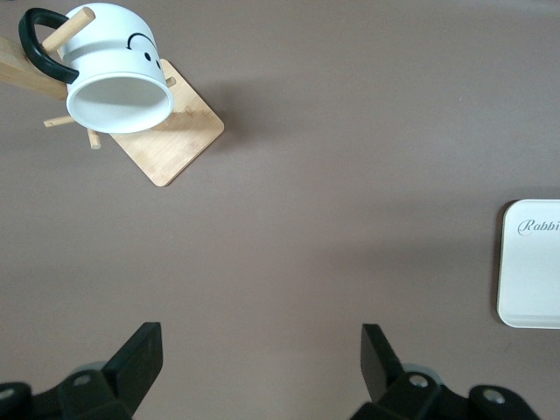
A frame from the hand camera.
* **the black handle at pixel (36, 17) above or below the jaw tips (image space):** above
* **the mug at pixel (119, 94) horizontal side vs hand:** left
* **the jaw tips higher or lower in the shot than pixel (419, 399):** higher
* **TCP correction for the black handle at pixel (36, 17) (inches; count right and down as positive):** [-7.9, -8.6]
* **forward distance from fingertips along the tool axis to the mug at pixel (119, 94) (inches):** 7.7
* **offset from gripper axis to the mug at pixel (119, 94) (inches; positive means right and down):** [-6.2, -6.6]
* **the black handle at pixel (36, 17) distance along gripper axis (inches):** 5.6
